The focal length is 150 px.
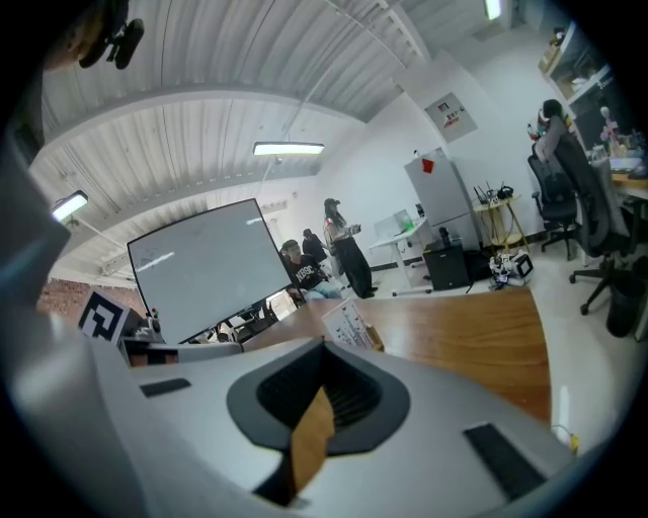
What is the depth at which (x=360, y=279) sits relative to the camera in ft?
7.383

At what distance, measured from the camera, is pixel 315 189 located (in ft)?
12.743

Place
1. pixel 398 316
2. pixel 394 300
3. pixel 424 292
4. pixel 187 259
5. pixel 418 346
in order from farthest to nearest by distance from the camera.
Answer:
pixel 424 292 → pixel 187 259 → pixel 394 300 → pixel 398 316 → pixel 418 346

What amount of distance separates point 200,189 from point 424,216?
12.639 feet

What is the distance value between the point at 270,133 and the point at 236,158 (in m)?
0.721

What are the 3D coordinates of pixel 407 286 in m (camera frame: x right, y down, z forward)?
(1.073, 0.375, 1.776)

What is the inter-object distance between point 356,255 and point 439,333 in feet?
6.548

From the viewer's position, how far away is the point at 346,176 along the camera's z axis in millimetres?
3071

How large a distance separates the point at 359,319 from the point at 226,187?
10.312 feet

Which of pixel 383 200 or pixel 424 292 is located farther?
pixel 383 200

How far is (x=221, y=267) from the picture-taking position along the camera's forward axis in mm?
1102

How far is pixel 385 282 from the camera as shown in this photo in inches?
99.53

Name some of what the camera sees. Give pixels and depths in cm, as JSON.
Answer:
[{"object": "card", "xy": [349, 324], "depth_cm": 33.3}]

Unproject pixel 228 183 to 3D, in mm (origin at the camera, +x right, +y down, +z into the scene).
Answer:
(-1777, -1387, 2436)

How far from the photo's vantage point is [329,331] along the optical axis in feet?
1.029

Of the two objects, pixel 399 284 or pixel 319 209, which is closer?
pixel 399 284

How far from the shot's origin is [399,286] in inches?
84.53

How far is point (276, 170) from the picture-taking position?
3057mm
